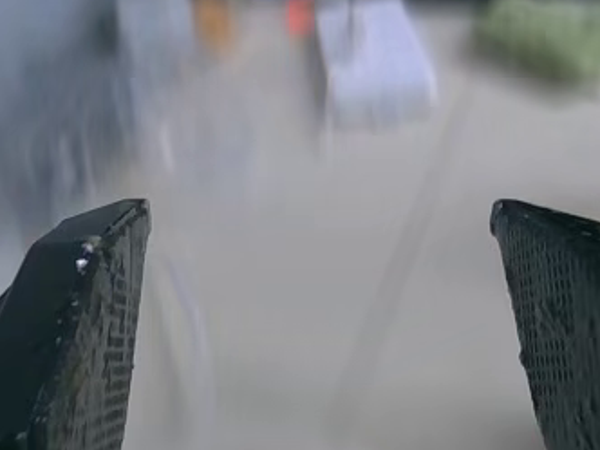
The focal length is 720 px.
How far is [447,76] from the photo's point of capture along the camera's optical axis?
61.9 cm

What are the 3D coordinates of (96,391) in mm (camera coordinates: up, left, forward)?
(-17, 21, 73)

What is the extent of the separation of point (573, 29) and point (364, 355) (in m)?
0.354

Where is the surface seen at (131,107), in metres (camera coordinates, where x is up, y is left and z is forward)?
(0.088, 0.127, 0.523)

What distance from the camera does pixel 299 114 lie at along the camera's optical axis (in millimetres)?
602

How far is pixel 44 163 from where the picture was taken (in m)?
0.541

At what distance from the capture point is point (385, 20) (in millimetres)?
656

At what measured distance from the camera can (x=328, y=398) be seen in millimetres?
399

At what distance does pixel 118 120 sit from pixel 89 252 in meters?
0.484

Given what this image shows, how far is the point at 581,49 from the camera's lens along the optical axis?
0.571 m

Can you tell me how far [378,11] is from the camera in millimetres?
674

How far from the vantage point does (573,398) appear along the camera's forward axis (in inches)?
3.22

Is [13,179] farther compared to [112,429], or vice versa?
[13,179]

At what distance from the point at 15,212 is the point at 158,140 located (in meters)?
0.120

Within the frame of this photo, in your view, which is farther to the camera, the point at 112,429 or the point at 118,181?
the point at 118,181

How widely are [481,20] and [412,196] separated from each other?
20.8cm

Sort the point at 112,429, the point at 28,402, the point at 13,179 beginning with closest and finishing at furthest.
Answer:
1. the point at 28,402
2. the point at 112,429
3. the point at 13,179

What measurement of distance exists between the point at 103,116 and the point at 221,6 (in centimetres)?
24.2

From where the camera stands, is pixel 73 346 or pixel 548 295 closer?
pixel 73 346

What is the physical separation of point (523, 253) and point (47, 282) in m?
0.060

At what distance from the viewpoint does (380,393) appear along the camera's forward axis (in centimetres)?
39.8

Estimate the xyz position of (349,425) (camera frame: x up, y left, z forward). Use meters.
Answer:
(-0.104, -0.025, 0.385)

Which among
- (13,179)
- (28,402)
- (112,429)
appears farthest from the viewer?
(13,179)
